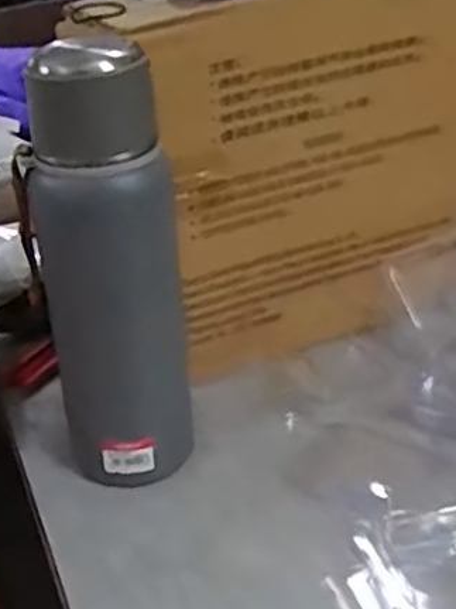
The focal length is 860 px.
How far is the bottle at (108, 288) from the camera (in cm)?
50.8
